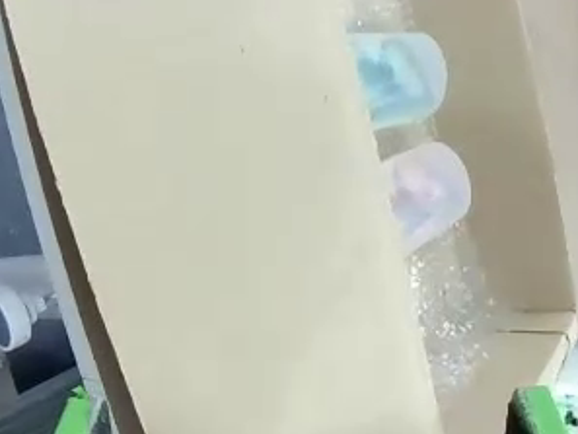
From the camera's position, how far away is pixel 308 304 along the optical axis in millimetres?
273

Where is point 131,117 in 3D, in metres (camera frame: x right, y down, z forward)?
(-0.053, -0.034, 0.234)

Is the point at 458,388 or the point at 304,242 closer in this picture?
the point at 304,242

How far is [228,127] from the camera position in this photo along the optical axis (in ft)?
0.834

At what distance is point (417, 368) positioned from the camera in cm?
30.7

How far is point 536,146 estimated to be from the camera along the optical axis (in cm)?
53.6

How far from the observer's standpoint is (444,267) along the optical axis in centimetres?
53.6

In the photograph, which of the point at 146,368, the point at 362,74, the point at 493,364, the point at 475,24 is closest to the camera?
the point at 146,368

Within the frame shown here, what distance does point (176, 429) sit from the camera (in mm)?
241

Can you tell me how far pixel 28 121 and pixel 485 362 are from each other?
34.5 centimetres

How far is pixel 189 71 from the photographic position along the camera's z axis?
246 mm

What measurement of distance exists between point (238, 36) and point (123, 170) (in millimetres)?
68

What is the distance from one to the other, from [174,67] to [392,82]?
0.226m

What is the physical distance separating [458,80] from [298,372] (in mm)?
343

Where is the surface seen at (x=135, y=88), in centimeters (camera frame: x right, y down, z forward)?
(-5.2, -4.4, 23.4)

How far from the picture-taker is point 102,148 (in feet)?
0.747

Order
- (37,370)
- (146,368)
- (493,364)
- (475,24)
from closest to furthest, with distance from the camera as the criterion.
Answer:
(146,368), (493,364), (475,24), (37,370)

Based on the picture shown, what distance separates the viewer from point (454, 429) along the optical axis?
1.303 feet

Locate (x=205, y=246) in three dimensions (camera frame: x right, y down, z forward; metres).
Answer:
(-0.030, 0.010, 0.249)

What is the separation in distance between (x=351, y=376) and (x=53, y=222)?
0.446 ft

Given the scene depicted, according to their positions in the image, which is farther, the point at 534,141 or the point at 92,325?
the point at 534,141

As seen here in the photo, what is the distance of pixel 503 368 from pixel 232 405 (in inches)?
10.47

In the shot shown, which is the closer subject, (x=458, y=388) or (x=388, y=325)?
(x=388, y=325)
